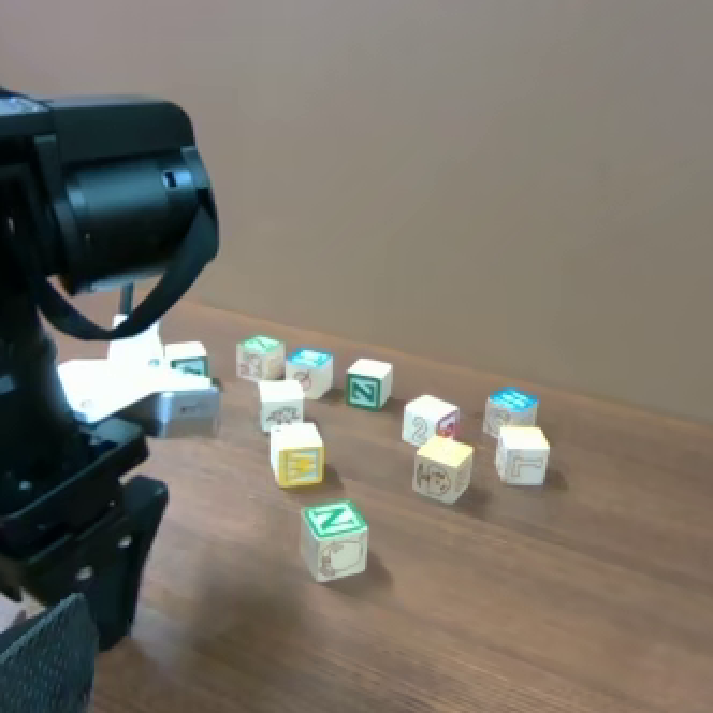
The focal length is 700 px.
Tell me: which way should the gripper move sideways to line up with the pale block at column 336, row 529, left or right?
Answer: Left.
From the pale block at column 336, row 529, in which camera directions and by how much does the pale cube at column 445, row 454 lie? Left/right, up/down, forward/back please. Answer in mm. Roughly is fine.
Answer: 60 mm right, 32 mm up, 86 mm forward.
